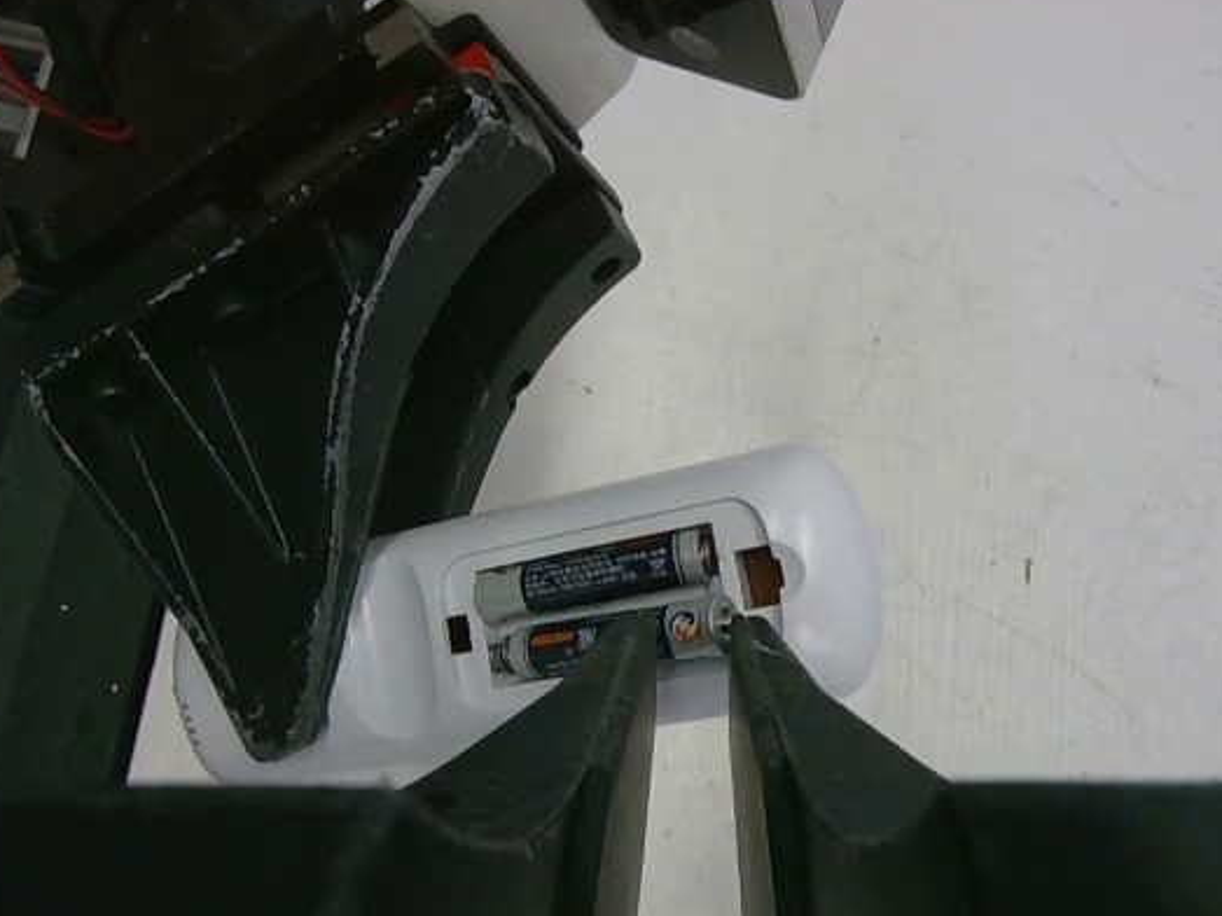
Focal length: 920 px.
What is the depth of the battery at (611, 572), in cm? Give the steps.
True size ≈ 4.4 cm
Endpoints: (476, 597), (715, 553)
Apparent size = √((715 − 476)² + (597 − 553)²) = 243 px
Depth = focal length × true size ÷ apparent size = 920 × 4.4 ÷ 243 = 16.7 cm
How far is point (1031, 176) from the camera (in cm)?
45.7
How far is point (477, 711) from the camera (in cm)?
16.3
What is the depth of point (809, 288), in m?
0.417
